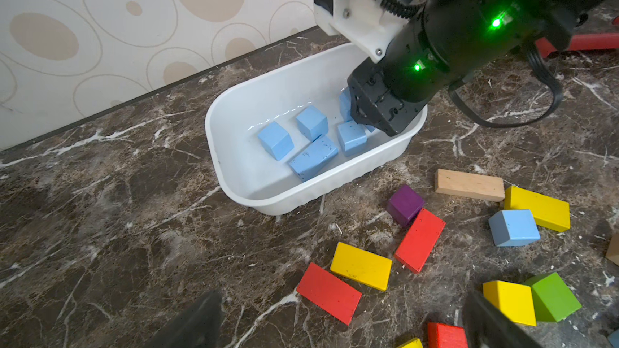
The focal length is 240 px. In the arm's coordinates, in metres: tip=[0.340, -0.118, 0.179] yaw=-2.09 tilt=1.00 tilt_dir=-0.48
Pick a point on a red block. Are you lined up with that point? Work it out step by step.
Red block: at (322, 288)
Where the gripper would land if lowered straight down: (352, 313)
Gap right in the picture ≈ -0.029 m
Gap up in the picture ≈ 0.020 m
Picture right, in the arm's axes = (cos(yaw), sin(yaw)) = (cos(-2.09), sin(-2.09)) = (-0.496, -0.868)
Picture up, in the arm's axes = (-sin(yaw), cos(yaw)) = (0.868, -0.496)
Move = gap right × picture right + gap up × picture up = -0.029 × (-0.496, -0.868) + 0.020 × (0.868, -0.496) = (0.032, 0.015) m
New position = tip + move = (0.340, -0.118) + (0.032, 0.015) = (0.372, -0.103) m
Length of the move = √(0.032² + 0.015²) = 0.035 m
Lined up (within 0.02 m)? 0.035 ≥ 0.02, so no
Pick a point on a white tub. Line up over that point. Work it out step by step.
White tub: at (259, 181)
Where the gripper would land if lowered straight down: (352, 313)
Gap right in the picture ≈ -0.117 m
Gap up in the picture ≈ 0.140 m
Picture right, in the arm's axes = (cos(yaw), sin(yaw)) = (cos(-2.09), sin(-2.09)) = (-0.496, -0.868)
Picture up, in the arm's axes = (-sin(yaw), cos(yaw)) = (0.868, -0.496)
Move = gap right × picture right + gap up × picture up = -0.117 × (-0.496, -0.868) + 0.140 × (0.868, -0.496) = (0.180, 0.032) m
New position = tip + move = (0.340, -0.118) + (0.180, 0.032) = (0.520, -0.086) m
Length of the move = √(0.180² + 0.032²) = 0.183 m
Lined up to begin with (within 0.02 m)? 0.183 ≥ 0.02, so no
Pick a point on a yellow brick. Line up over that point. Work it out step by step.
Yellow brick: at (550, 210)
Where the gripper would land if lowered straight down: (352, 313)
Gap right in the picture ≈ 0.223 m
Gap up in the picture ≈ 0.092 m
Picture right, in the arm's axes = (cos(yaw), sin(yaw)) = (cos(-2.09), sin(-2.09)) = (-0.496, -0.868)
Picture up, in the arm's axes = (-sin(yaw), cos(yaw)) = (0.868, -0.496)
Move = gap right × picture right + gap up × picture up = 0.223 × (-0.496, -0.868) + 0.092 × (0.868, -0.496) = (-0.031, -0.239) m
New position = tip + move = (0.340, -0.118) + (-0.031, -0.239) = (0.309, -0.357) m
Length of the move = √((-0.031)² + (-0.239)²) = 0.241 m
Lined up to begin with (within 0.02 m)? 0.241 ≥ 0.02, so no
